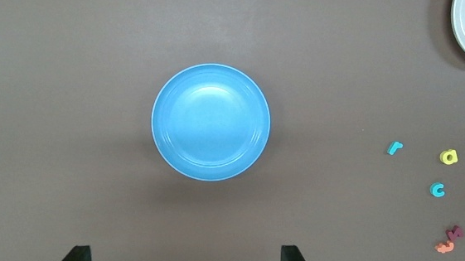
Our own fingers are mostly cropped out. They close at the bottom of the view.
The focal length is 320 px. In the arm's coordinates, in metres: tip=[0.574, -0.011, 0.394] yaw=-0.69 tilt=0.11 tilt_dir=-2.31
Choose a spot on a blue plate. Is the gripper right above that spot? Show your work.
Blue plate: at (210, 122)
Spot straight below the gripper: (202, 121)
Gap right in the picture ≈ 0.013 m
Gap up in the picture ≈ -0.001 m
Picture right, in the arm's axes = (cos(yaw), sin(yaw)) = (cos(-0.69), sin(-0.69)) = (0.771, -0.637)
Picture up, in the arm's axes = (-sin(yaw), cos(yaw)) = (0.637, 0.771)
Move = gap right × picture right + gap up × picture up = 0.013 × (0.771, -0.637) + (-0.001) × (0.637, 0.771) = (0.009, -0.009) m
New position = tip + move = (0.574, -0.011) + (0.009, -0.009) = (0.583, -0.020) m
Distance to move = √(0.009² + (-0.009)²) = 0.013 m
Lined up (within 0.02 m)? 0.013 < 0.02, so yes
